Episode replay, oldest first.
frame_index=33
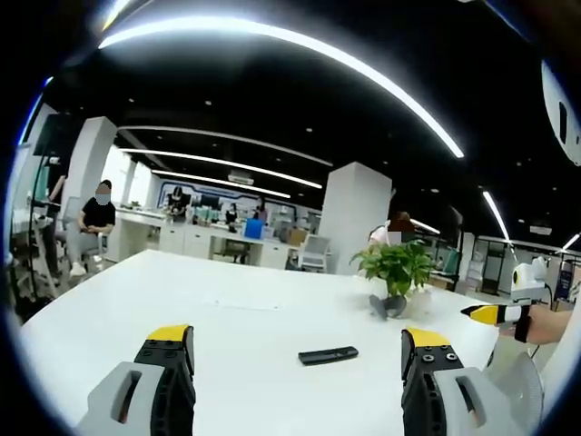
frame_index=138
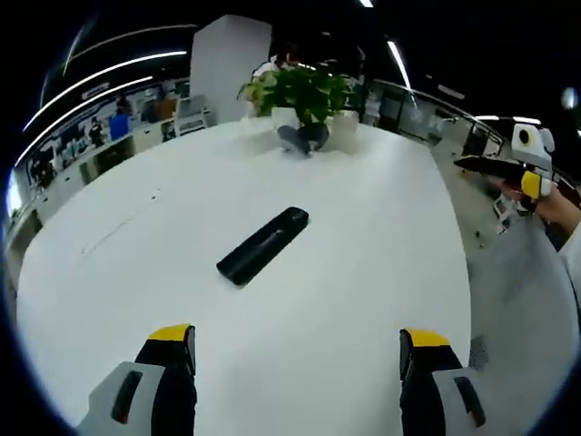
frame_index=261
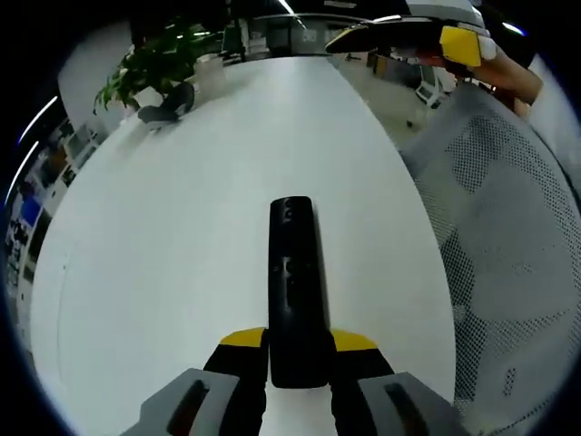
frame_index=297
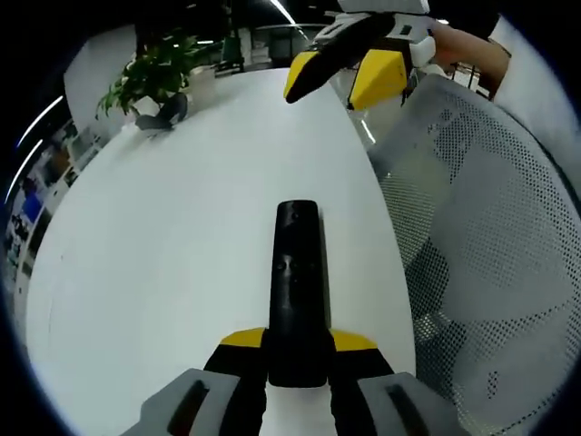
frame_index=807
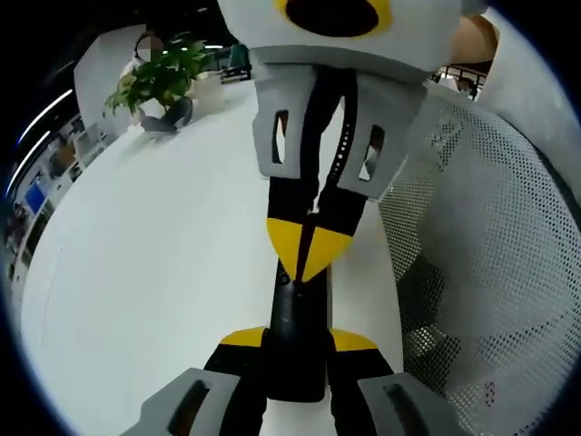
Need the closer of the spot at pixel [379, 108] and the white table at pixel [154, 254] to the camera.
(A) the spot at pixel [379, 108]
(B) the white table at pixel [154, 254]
A
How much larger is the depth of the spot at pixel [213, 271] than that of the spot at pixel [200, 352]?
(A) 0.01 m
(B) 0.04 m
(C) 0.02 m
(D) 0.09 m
B
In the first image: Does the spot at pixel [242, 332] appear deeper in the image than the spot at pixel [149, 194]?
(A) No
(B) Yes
A
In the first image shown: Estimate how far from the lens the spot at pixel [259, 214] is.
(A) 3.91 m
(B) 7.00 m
A
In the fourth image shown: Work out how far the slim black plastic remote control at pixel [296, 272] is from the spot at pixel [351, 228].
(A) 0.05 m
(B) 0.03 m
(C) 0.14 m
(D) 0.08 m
D
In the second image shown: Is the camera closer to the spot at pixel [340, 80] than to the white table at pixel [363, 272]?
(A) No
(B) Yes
A
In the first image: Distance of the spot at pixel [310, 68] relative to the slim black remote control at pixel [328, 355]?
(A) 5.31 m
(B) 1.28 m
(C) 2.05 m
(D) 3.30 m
C
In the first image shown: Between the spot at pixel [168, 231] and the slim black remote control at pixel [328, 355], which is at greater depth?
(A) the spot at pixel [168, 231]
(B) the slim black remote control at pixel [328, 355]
A
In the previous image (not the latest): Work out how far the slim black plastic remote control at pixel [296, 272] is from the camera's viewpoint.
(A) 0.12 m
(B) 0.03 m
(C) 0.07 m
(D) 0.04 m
A
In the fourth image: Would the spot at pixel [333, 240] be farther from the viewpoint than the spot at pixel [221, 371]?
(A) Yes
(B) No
A
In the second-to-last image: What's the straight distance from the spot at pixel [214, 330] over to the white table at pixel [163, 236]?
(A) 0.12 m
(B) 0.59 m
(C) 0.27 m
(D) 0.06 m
A
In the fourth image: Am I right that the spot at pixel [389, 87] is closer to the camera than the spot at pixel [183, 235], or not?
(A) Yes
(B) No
A
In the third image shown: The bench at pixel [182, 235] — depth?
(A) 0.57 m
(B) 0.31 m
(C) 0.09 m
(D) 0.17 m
D
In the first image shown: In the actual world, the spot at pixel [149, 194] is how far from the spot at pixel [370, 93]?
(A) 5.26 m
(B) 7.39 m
A
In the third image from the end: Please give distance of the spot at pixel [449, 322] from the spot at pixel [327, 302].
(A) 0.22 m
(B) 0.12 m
B
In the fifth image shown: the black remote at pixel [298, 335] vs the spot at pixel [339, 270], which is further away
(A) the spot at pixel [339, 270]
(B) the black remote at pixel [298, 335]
A
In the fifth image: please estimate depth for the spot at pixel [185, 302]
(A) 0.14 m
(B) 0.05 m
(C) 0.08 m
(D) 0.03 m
A
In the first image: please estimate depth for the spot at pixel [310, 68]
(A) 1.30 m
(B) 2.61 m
A
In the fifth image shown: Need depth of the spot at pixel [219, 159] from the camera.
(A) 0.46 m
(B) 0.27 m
B
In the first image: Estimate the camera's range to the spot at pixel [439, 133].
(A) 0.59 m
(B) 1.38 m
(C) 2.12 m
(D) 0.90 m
B
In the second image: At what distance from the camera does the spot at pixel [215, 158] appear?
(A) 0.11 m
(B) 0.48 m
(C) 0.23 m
B
